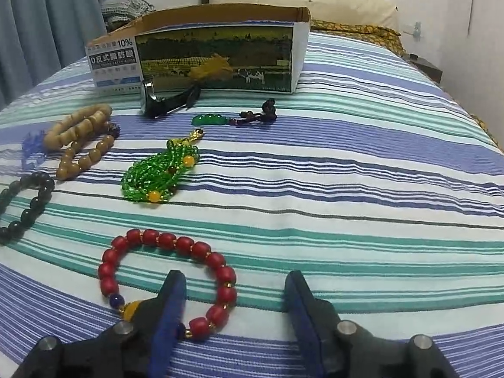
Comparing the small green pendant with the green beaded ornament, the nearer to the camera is the green beaded ornament.
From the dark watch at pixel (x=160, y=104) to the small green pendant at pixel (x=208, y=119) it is 5.4 centimetres.
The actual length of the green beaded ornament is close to 6.2 centimetres.
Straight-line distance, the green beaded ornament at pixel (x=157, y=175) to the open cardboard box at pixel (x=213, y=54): 17.5 centimetres.
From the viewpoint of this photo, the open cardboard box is 25.9 centimetres away.
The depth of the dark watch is 24.3 centimetres.
